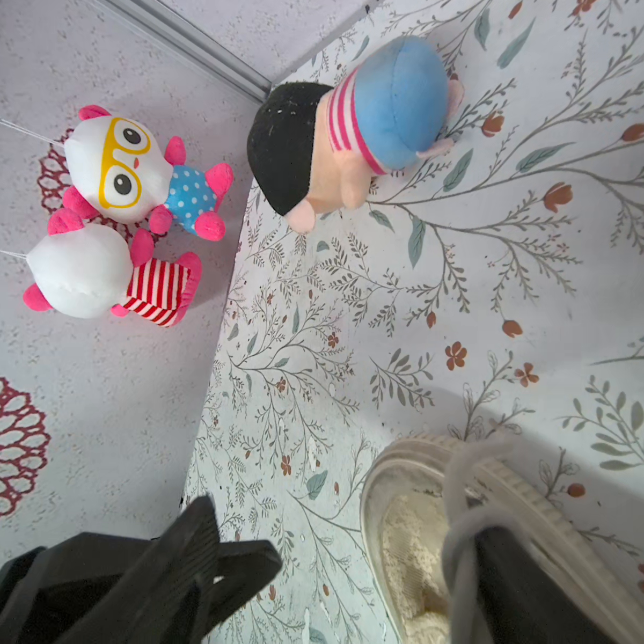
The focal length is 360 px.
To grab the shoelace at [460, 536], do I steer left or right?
Right.

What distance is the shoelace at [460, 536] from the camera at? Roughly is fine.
9cm.

